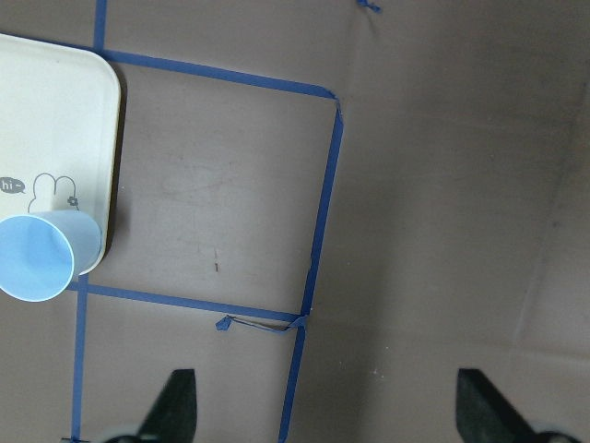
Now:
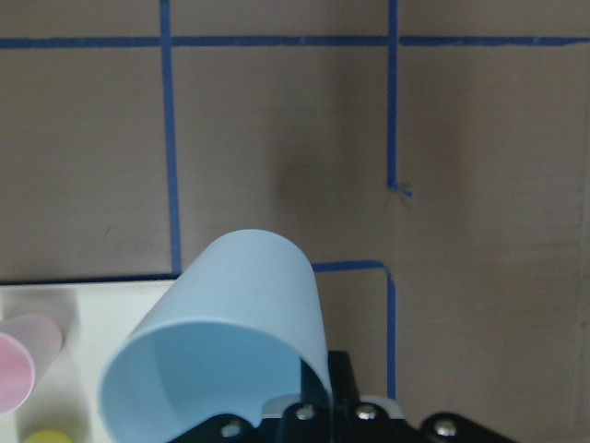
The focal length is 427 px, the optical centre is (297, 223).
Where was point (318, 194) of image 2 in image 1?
out of view
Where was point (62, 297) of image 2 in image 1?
out of view
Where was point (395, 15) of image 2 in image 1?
out of view
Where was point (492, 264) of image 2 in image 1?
[522, 72]
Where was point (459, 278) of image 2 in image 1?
[476, 77]
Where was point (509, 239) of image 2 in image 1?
[554, 47]
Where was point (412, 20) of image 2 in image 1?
out of view
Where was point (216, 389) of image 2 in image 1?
out of view
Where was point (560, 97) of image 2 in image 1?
out of view
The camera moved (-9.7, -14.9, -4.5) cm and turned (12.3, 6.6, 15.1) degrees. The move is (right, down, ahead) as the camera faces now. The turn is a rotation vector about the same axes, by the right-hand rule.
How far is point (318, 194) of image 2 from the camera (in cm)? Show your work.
Same point in image 1: out of view, so can't triangulate
Estimated depth ≈ 48.0 cm
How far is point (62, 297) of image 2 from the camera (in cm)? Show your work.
Same point in image 1: out of view, so can't triangulate
Estimated depth ≈ 44.1 cm
